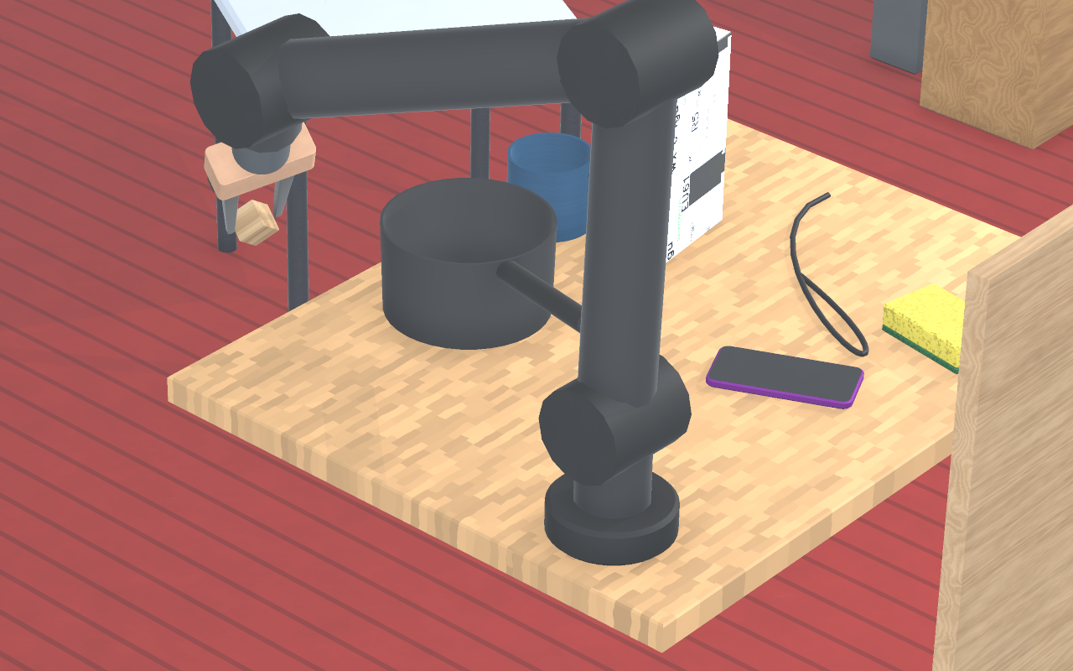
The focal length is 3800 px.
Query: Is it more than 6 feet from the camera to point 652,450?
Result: Yep.
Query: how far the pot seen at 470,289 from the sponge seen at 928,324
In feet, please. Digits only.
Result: 1.4
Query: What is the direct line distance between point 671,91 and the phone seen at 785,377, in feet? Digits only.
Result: 1.8
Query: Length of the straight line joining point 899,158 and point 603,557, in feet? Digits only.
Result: 8.2
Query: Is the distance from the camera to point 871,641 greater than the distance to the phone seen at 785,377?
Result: Yep.
